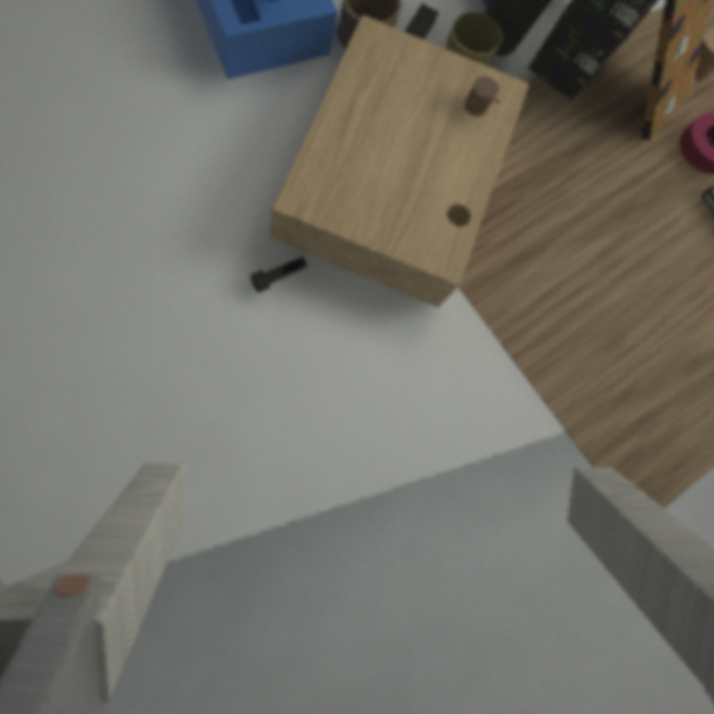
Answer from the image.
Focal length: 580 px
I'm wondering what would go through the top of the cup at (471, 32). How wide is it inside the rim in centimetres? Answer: 4.7 centimetres
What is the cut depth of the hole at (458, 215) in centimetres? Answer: 1.6 centimetres
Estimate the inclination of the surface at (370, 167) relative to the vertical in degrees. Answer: 90 deg
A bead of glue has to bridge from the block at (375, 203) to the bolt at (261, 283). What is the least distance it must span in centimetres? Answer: 0.8 centimetres
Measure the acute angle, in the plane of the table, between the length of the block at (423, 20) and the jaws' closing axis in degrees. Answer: 62 deg
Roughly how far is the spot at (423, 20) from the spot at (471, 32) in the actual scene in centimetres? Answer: 5.2 centimetres
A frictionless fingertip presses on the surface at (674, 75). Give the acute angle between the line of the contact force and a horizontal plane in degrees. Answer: 32 deg
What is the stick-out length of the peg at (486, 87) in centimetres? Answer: 2.5 centimetres
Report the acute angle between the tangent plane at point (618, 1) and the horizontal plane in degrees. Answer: 90 deg
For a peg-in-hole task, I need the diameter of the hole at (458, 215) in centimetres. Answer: 2.2 centimetres
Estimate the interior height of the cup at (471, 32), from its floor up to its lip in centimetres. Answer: 4.4 centimetres
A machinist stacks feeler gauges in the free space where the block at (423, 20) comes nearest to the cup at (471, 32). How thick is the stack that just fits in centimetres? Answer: 2.5 centimetres
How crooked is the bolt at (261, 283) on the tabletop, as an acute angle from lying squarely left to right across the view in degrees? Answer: 29 deg
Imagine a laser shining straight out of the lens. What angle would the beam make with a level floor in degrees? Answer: 72 deg
